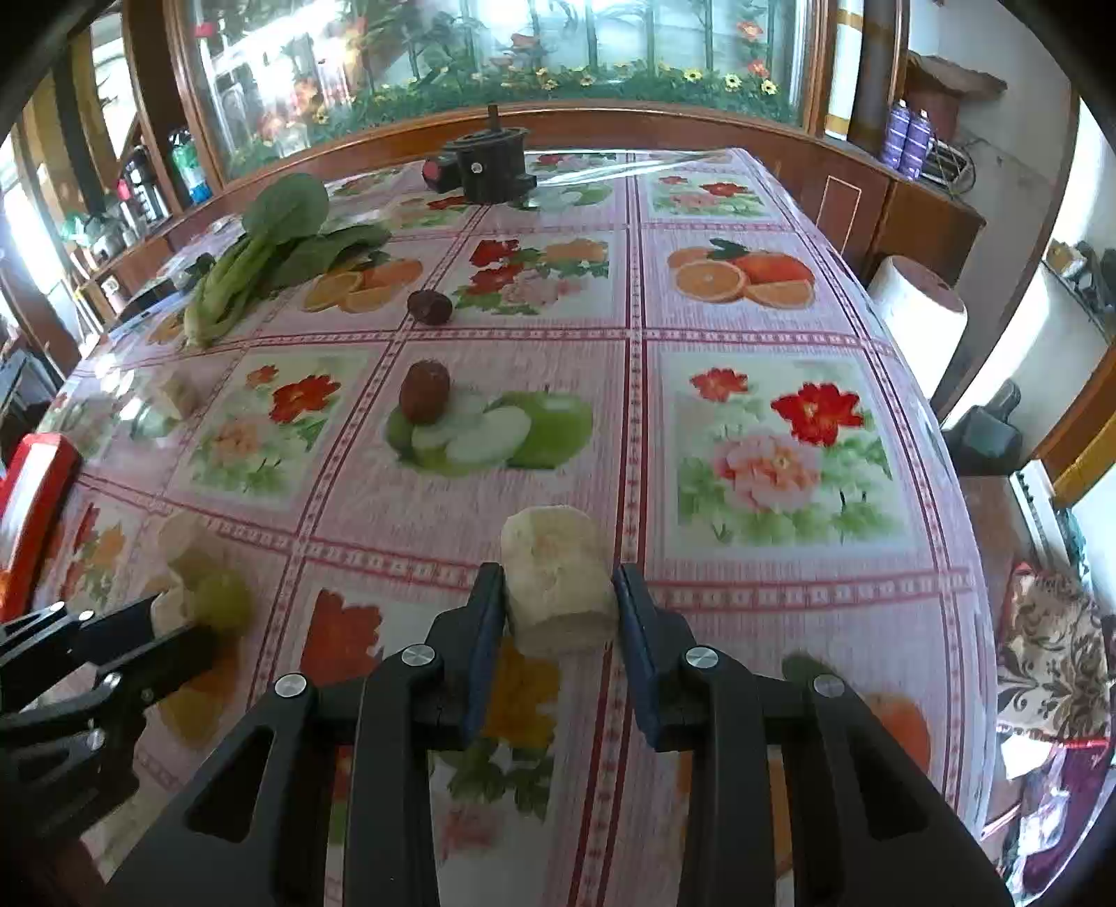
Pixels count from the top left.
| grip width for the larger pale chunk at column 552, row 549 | 2.6cm |
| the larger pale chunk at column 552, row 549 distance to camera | 10.9cm |
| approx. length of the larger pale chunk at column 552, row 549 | 4.1cm |
